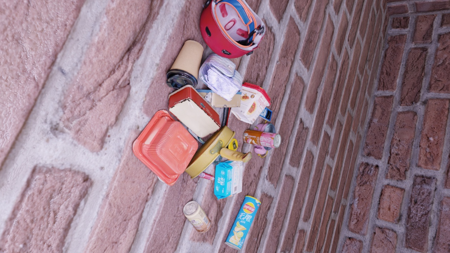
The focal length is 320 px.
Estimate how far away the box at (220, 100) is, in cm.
108.6
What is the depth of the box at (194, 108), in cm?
96.2
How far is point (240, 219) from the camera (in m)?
1.283
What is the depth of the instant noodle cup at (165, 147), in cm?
92.6
